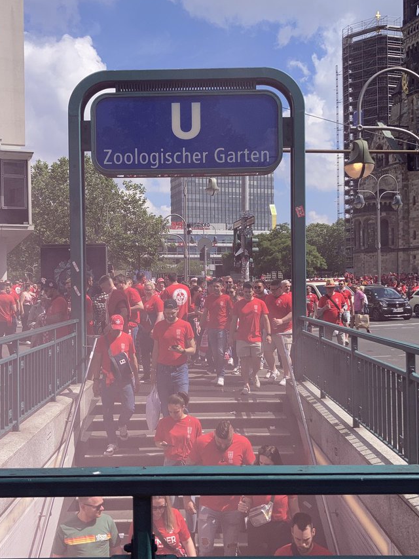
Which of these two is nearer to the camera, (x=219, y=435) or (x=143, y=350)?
(x=219, y=435)

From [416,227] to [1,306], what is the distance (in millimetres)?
69901

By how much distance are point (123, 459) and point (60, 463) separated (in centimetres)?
94

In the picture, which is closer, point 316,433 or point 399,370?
point 399,370

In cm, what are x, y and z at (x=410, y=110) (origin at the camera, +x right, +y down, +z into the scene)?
(2211, -1856, 7717)

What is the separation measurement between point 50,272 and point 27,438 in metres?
20.0

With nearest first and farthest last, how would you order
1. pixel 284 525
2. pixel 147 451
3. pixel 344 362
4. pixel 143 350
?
pixel 284 525
pixel 344 362
pixel 147 451
pixel 143 350

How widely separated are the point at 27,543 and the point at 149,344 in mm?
6460

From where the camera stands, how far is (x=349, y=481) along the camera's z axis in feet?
5.96

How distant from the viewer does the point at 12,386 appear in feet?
21.8

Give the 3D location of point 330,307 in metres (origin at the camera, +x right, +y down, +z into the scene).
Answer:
(2.32, 0.54, 13.37)

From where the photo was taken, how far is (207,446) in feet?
21.4

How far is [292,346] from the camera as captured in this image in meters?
9.83

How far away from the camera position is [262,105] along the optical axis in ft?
30.1

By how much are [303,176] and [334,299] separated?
436 centimetres

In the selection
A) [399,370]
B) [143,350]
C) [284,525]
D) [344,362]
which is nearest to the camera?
[284,525]

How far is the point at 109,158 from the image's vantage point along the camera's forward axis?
9.07m

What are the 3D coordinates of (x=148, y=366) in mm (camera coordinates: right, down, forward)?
(-1093, 1558, 12395)

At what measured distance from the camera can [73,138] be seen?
30.2ft

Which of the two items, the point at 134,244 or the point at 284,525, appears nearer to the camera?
the point at 284,525

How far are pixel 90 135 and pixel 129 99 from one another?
700 millimetres

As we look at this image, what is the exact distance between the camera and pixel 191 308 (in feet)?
47.8

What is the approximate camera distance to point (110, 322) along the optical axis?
881 cm
